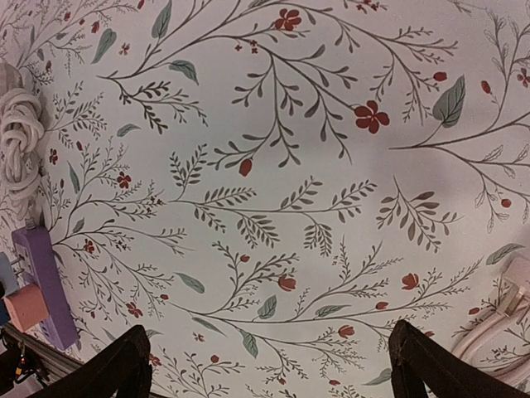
Would you need to slide right to line up with the purple power strip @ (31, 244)? Return a boolean.
Answer:
false
Along the approach vector, what's the offset from the TCP to the purple power strip in cm? A rough figure will do. Say it as you would aloud.
Answer:
twelve centimetres
